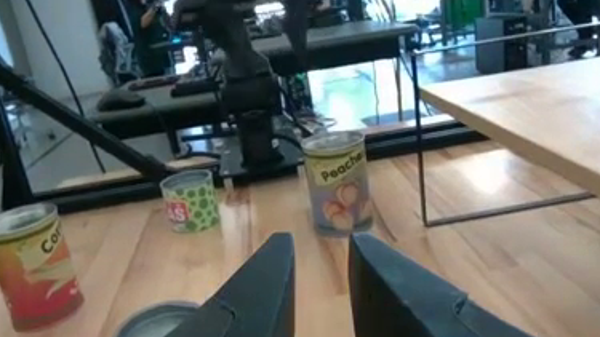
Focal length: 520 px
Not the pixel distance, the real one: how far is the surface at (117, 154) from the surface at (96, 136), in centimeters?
3.8 cm
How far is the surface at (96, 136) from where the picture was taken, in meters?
0.721 m
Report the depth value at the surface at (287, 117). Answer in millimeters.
803 mm
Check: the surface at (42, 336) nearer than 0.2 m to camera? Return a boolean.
false
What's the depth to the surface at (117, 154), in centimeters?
73.2 cm
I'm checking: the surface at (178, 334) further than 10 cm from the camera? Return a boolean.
false
